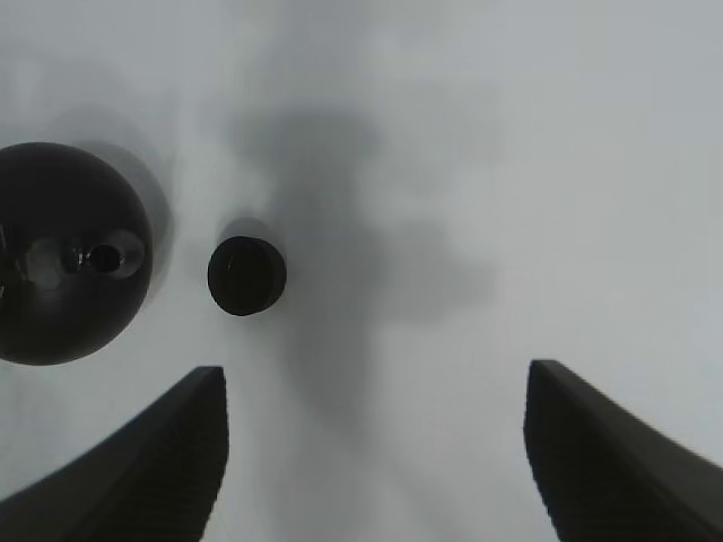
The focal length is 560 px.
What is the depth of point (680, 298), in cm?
28.3
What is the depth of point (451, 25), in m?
0.319
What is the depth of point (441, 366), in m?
0.323
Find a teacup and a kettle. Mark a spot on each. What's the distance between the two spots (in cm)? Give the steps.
Teacup: at (246, 274), depth ≈ 32.2 cm
Kettle: at (62, 254), depth ≈ 29.3 cm
Difference in the image plane ≈ 8.9 cm
Depth difference = 32.2 - 29.3 = 2.9 cm
Total distance = √(difference in the image plane² + depth difference²) = √(8.9² + 2.9²) = 9.4 cm
